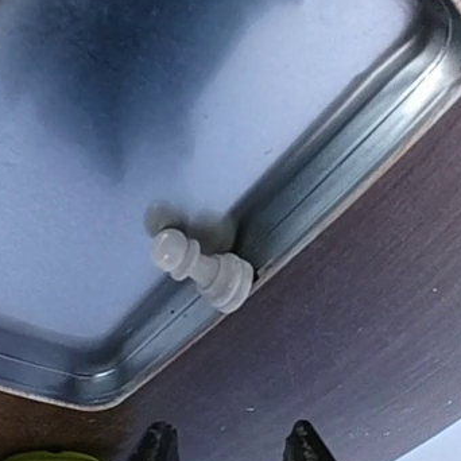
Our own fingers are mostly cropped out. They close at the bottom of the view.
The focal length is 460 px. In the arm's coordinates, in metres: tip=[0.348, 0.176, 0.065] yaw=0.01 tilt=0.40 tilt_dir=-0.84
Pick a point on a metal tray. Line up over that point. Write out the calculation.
Metal tray: pixel (239, 70)
Going straight down, the gripper lands at: (188, 302)
Error right in the image ~ 0.018 m
Error up in the image ~ 0.058 m
Image right, in the arm's axes = (cos(yaw), sin(yaw)) = (cos(0.01), sin(0.01)) = (1.000, 0.010)
Image up, in the arm's axes = (-sin(yaw), cos(yaw)) = (-0.010, 1.000)
Move = error right * image right + error up * image up = 0.018 * (1.000, 0.010) + 0.058 * (-0.010, 1.000) = (0.017, 0.058) m
Target = tip + move = (0.348, 0.176) + (0.017, 0.058) = (0.365, 0.234) m
Distance to move = sqrt(0.017**2 + 0.058**2) = 0.060 m
Lined up to begin with (within 0.02 m)? 0.060 >= 0.02, so no
